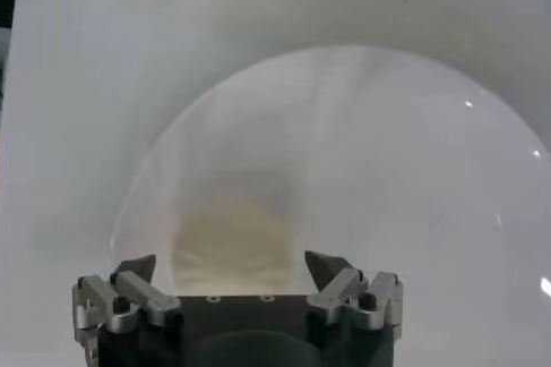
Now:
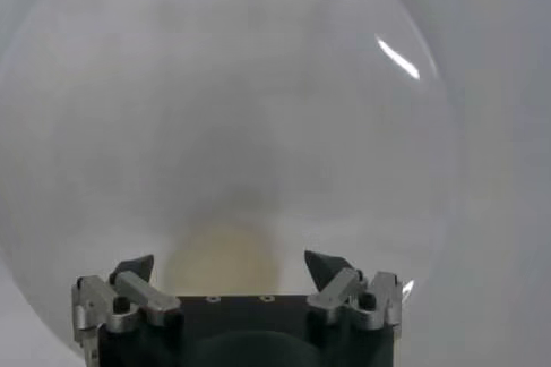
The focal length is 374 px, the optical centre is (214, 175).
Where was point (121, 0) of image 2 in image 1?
[266, 110]
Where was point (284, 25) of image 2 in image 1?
[419, 155]
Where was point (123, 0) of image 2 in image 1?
[268, 111]
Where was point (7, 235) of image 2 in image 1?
hidden
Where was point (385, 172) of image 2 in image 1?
[496, 320]
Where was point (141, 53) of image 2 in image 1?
[273, 161]
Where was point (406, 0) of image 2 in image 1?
out of view
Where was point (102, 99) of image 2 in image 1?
[227, 197]
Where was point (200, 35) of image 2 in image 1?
[333, 152]
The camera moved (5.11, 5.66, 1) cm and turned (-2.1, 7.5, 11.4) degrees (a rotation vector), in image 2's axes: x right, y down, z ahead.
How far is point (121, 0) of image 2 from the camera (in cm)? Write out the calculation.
Match in image 1: (266, 110)
Lens distortion: small
Without the rotation = (266, 110) rotated by (2.1, -7.5, -11.4) degrees = (202, 92)
Parallax in y = 92 − 0 = 92 px
Pixels from centre = 92 − 175 = -83 px
Depth = (focal length × move down − pixels from centre × move ahead) ÷ parallax = (374 × 5.66 − (-83) × 1) ÷ 92 = (2116.84 − (-83)) ÷ 92 = 2199.84 ÷ 92 = 23.9 cm
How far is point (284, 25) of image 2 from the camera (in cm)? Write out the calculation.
Match in image 1: (419, 155)
Lens distortion: small
Without the rotation = (419, 155) rotated by (2.1, -7.5, -11.4) degrees = (352, 110)
Parallax in y = 110 − 25 = 85 px
Pixels from centre = 110 − 175 = -65 px
Depth = (focal length × move down − pixels from centre × move ahead) ÷ parallax = (374 × 5.66 − (-65) × 1) ÷ 85 = (2116.84 − (-65)) ÷ 85 = 2181.84 ÷ 85 = 25.7 cm
